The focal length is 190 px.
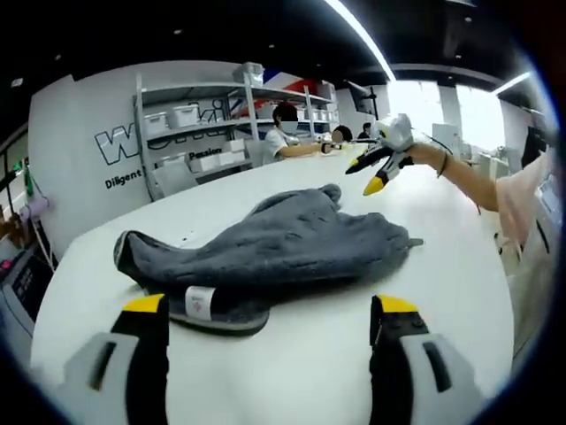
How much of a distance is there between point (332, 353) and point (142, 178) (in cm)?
253.5

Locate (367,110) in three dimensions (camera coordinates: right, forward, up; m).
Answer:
(0.978, 1.698, 1.159)

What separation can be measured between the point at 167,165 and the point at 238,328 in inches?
60.66

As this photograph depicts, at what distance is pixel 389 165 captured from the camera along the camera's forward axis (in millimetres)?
352

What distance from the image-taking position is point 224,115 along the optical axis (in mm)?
2500

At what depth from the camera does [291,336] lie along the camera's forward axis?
0.153 meters

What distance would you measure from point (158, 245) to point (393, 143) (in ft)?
1.611

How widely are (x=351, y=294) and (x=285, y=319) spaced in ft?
0.265

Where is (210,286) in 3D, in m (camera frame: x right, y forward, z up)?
(-0.078, 0.187, -0.081)

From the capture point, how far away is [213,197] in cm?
70.1

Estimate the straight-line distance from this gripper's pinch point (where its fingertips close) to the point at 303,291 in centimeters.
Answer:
10.1

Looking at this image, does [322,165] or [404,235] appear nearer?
[404,235]

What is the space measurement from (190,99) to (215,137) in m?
0.715

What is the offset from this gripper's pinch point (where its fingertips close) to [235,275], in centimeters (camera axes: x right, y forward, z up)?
(-4.6, 6.7, -1.7)

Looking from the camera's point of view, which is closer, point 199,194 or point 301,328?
point 301,328

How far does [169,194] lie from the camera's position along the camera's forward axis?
1.256m

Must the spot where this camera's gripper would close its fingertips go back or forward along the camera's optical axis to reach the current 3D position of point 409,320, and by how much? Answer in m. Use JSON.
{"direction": "back", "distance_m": 0.058}

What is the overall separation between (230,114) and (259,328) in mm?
3015

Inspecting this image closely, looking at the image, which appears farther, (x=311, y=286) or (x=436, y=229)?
(x=436, y=229)

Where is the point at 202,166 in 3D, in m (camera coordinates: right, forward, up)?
(-0.969, 2.120, 0.576)

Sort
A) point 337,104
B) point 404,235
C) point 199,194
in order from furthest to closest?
point 337,104, point 199,194, point 404,235

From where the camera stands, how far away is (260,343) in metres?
0.148

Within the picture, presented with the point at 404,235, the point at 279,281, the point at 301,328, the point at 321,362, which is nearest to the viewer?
the point at 321,362

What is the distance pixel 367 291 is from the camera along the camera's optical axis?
0.617 feet

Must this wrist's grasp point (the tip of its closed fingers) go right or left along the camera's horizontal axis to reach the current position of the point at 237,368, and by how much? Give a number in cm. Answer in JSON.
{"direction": "left", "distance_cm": 3.6}

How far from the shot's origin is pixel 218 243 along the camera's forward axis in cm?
24.6

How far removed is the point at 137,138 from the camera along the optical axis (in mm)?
1686
